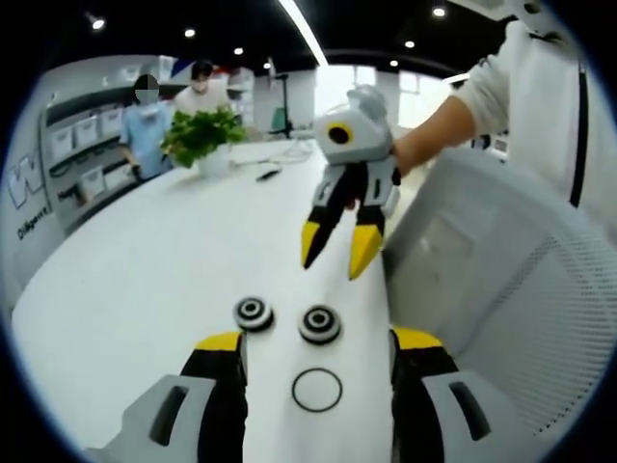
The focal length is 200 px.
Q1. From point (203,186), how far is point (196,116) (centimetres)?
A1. about 29.7cm

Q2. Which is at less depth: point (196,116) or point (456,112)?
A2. point (456,112)

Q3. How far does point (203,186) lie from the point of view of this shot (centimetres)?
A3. about 64.9cm

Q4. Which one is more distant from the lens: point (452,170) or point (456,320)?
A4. point (452,170)

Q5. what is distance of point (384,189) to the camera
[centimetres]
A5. about 18.5cm

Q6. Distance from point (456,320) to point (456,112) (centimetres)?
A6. about 30.0cm

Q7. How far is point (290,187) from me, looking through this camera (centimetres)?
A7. about 57.3cm

